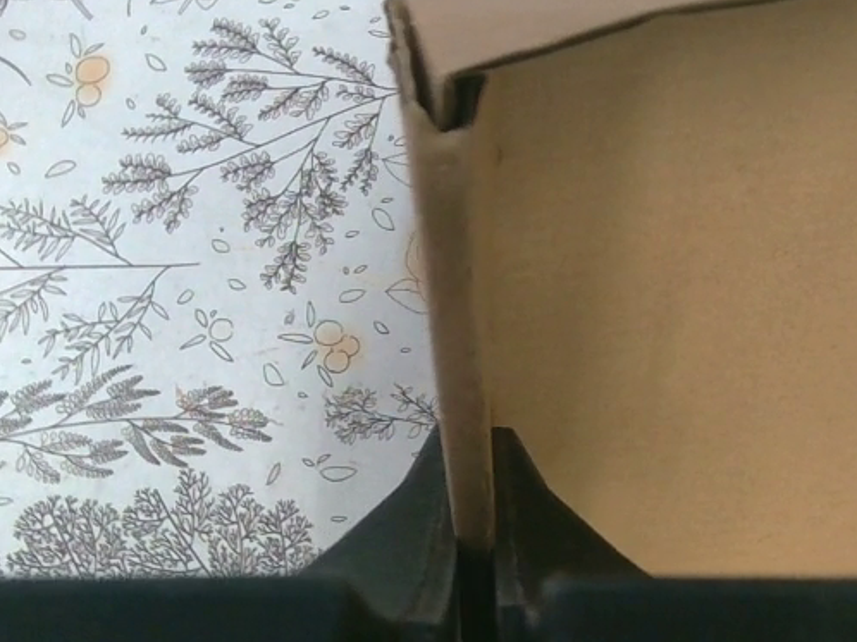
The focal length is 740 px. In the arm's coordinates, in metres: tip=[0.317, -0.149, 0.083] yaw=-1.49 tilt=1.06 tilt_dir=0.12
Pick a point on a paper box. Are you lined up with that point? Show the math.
Paper box: at (818, 162)
Where the gripper would land if lowered straight down: (507, 460)
Offset right in the picture ≈ 0.067 m
Offset up in the picture ≈ 0.055 m
Picture right, in the arm's axes = (cos(yaw), sin(yaw)) = (cos(-1.49), sin(-1.49)) = (0.081, -0.997)
Picture up, in the arm's axes = (-sin(yaw), cos(yaw)) = (0.997, 0.081)
Move = offset right × picture right + offset up × picture up = 0.067 × (0.081, -0.997) + 0.055 × (0.997, 0.081) = (0.060, -0.062) m
Goal = tip + move = (0.317, -0.149) + (0.060, -0.062) = (0.377, -0.211) m
Length of the move = √(0.060² + (-0.062)²) = 0.086 m
Lined up (within 0.02 m)? 0.086 ≥ 0.02, so no
